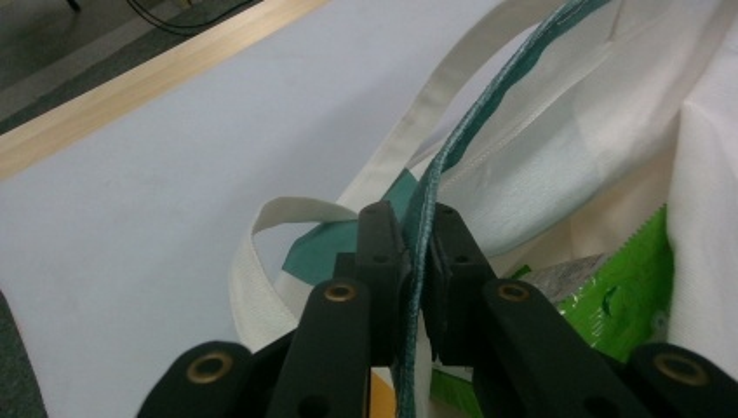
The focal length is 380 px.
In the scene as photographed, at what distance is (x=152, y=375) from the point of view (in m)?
0.248

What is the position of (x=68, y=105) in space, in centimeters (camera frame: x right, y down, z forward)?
(-30.3, -10.5, 37.7)

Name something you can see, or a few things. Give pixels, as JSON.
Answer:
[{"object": "green packet", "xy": [620, 288]}]

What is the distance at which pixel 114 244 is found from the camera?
0.286 metres

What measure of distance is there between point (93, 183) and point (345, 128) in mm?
212

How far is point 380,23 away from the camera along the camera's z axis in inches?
14.49

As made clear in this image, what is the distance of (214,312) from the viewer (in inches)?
10.32

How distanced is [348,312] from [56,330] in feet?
0.985

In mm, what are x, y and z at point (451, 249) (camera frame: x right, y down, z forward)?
(18, 9, 81)

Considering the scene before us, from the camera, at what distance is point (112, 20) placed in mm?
1514

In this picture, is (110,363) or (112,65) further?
(112,65)

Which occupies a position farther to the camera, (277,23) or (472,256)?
(277,23)

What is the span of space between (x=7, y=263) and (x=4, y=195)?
0.203 ft

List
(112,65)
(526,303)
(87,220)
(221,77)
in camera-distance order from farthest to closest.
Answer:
1. (112,65)
2. (221,77)
3. (87,220)
4. (526,303)

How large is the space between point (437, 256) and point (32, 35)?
2.061 m

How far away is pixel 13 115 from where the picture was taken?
4.226 feet

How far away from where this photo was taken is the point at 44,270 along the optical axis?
0.920 ft

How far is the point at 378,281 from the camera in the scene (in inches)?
3.03
